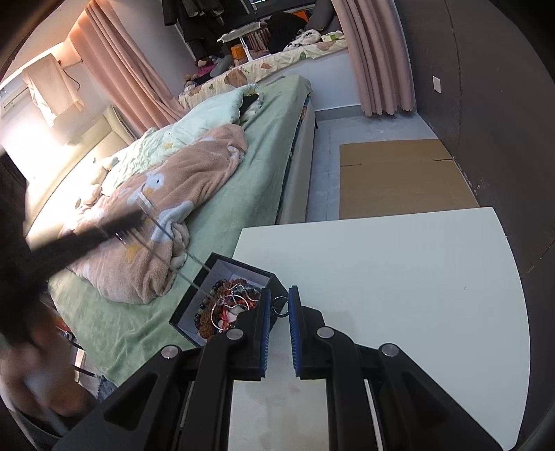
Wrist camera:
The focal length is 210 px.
measured depth of the counter at 399,278 = 22.9cm
camera-to-box at 222,265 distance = 29.0cm
the surface at 439,328 distance from viewpoint = 17.1cm
more remote of the surface at 417,156 and the surface at 448,169 = the surface at 417,156
camera proximity the surface at 239,175 vs the surface at 250,407 = the surface at 250,407
camera depth of the surface at 415,296 = 20.7cm
the surface at 301,197 observed depth = 80.0cm
the counter at 399,278 to the box at 222,265 straight line = 23.5cm
